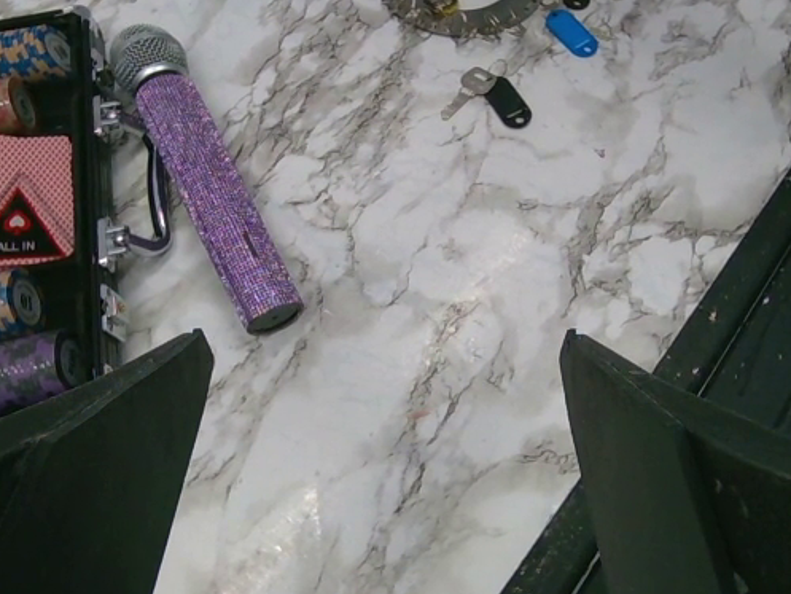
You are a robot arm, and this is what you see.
> In a horizontally flipped copy of this photo, which side of the black tag near <15, 236> would the key near <478, 82> be on: right or left?
Left.
> Seen from the wrist camera, if a straight sideways move brings the gripper against the key near <478, 82>, which side of the key near <478, 82>, left or right, gets touched?
Left.
> After a quarter turn to the right, which edge would the black tag near <15, 236> be closer to, the bottom or top?
Top.
> Laying a cloth over one half of the frame, right or left, which half leaves the blue tag near <570, 32> uncovered?
Left.
